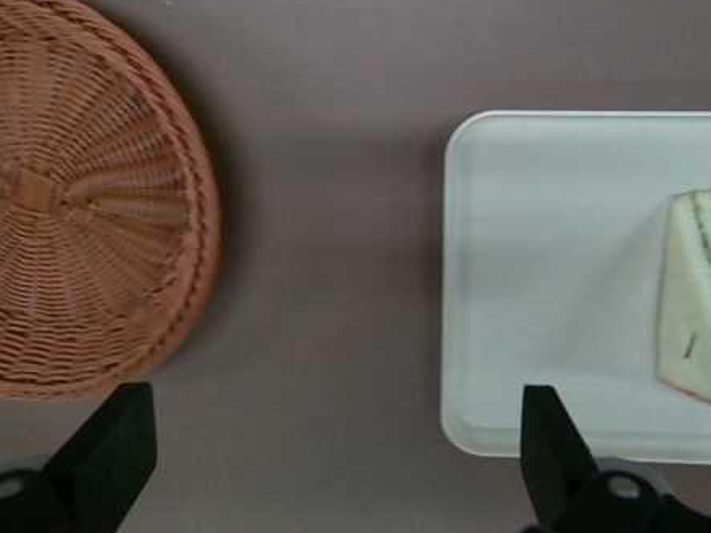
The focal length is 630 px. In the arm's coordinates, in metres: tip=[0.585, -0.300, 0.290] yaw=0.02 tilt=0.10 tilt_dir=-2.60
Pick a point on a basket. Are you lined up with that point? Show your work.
Basket: at (23, 185)
Spot straight below the gripper: (404, 179)
Offset right in the image ≈ -0.277 m
Offset up in the image ≈ -0.003 m
Image right, in the arm's axes = (cos(yaw), sin(yaw)) = (cos(0.02), sin(0.02)) = (1.000, 0.020)
Image up, in the arm's axes = (-sin(yaw), cos(yaw)) = (-0.020, 1.000)
Move = offset right · image right + offset up · image up = -0.277 · (1.000, 0.020) + (-0.003) · (-0.020, 1.000) = (-0.277, -0.009) m
Goal = tip + move = (0.585, -0.300) + (-0.277, -0.009) = (0.308, -0.309) m
Length of the move = √((-0.277)² + (-0.009)²) = 0.277 m
Lined up (within 0.02 m)? 0.277 ≥ 0.02, so no
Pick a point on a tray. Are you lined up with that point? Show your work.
Tray: at (547, 282)
Spot straight below the gripper: (404, 179)
Offset right in the image ≈ 0.103 m
Offset up in the image ≈ -0.075 m
Image right, in the arm's axes = (cos(yaw), sin(yaw)) = (cos(0.02), sin(0.02)) = (1.000, 0.020)
Image up, in the arm's axes = (-sin(yaw), cos(yaw)) = (-0.020, 1.000)
Move = offset right · image right + offset up · image up = 0.103 · (1.000, 0.020) + (-0.075) · (-0.020, 1.000) = (0.104, -0.073) m
Goal = tip + move = (0.585, -0.300) + (0.104, -0.073) = (0.689, -0.373) m
Length of the move = √(0.104² + (-0.073)²) = 0.127 m
Lined up (within 0.02 m)? 0.127 ≥ 0.02, so no
